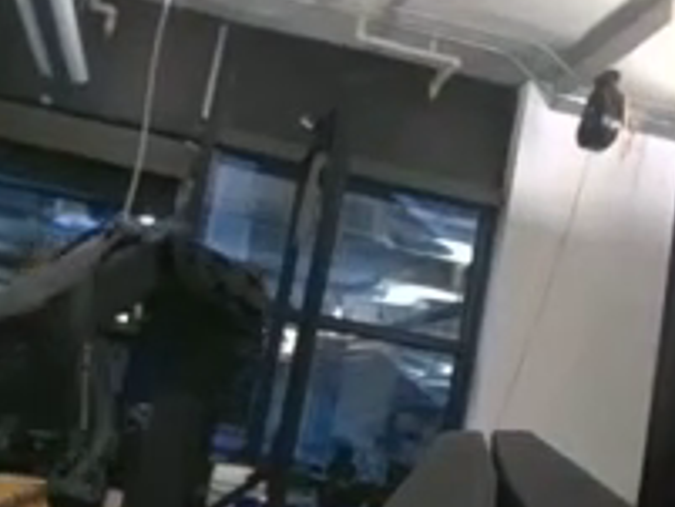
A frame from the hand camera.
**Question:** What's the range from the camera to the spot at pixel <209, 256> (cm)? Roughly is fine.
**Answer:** 78cm

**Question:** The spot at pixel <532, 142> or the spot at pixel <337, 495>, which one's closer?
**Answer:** the spot at pixel <337, 495>

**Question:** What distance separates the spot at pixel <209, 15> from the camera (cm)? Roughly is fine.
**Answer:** 449cm

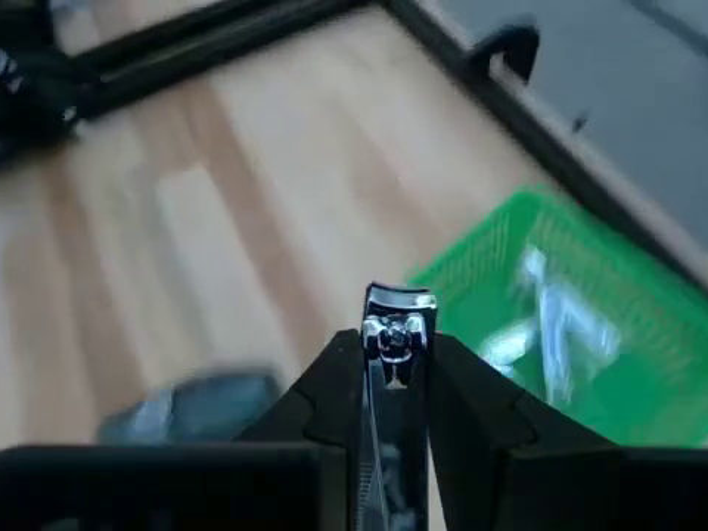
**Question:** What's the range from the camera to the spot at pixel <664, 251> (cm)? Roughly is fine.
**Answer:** 31cm

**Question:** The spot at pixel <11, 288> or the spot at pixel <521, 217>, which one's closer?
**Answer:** the spot at pixel <521, 217>

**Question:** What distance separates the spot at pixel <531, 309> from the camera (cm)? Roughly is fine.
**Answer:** 30cm

